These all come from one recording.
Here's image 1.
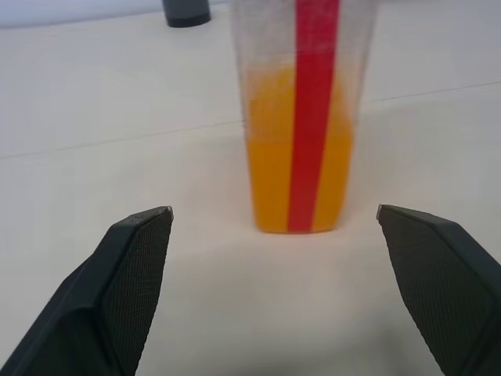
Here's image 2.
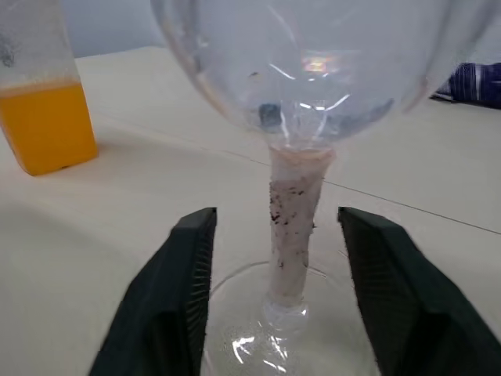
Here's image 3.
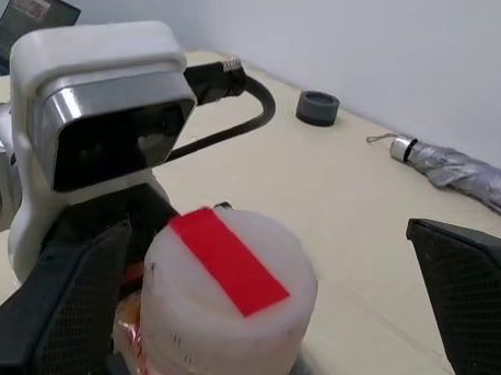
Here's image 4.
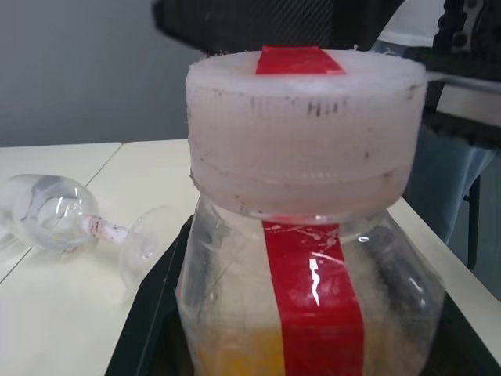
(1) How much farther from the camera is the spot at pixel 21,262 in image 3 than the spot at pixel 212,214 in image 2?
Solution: 58 millimetres.
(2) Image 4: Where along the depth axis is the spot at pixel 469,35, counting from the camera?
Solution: 93 millimetres.
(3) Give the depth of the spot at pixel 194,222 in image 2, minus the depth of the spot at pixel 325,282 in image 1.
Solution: -37 millimetres.
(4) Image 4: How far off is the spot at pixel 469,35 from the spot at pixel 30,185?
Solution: 323 millimetres.
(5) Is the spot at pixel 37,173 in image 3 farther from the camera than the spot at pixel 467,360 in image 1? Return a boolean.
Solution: True
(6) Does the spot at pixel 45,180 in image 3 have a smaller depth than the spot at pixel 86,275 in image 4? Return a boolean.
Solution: True
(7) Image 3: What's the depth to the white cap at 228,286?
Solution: 97 millimetres.
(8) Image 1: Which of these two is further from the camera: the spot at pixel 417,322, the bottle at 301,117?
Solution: The bottle at 301,117.
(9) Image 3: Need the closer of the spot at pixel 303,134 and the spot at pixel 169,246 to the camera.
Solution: The spot at pixel 169,246.
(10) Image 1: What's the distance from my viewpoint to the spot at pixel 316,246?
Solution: 138 millimetres.
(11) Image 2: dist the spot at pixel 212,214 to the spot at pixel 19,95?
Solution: 206 millimetres.
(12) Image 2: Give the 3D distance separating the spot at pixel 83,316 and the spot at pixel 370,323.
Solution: 116 millimetres.
